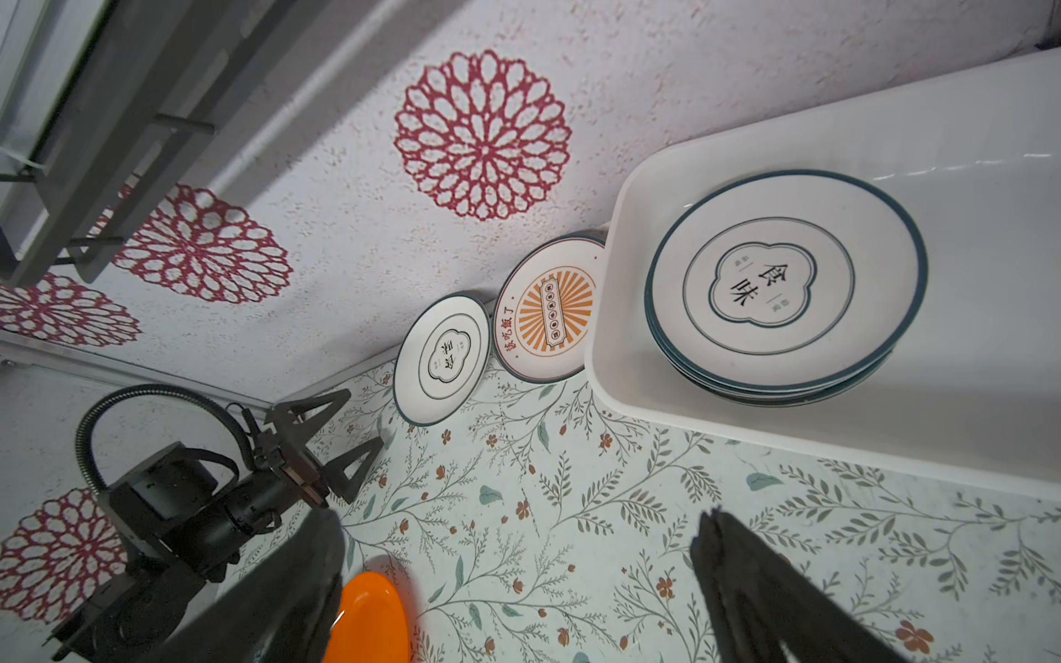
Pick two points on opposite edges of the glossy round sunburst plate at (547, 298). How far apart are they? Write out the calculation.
True size ≈ 17.6 cm
Edge pixels: (530, 382), (559, 237)
Size in the image = √((559 - 530)² + (382 - 237)²) = 148 px
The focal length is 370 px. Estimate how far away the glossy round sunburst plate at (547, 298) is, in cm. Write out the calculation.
Distance = focal length · true size / size in the image = 370 · 17.6 / 148 = 44.0 cm
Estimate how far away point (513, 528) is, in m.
0.37
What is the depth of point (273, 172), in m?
0.37
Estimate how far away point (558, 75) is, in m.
0.32
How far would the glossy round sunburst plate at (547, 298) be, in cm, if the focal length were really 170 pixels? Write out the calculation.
Distance = focal length · true size / size in the image = 170 · 17.6 / 148 = 20.2 cm
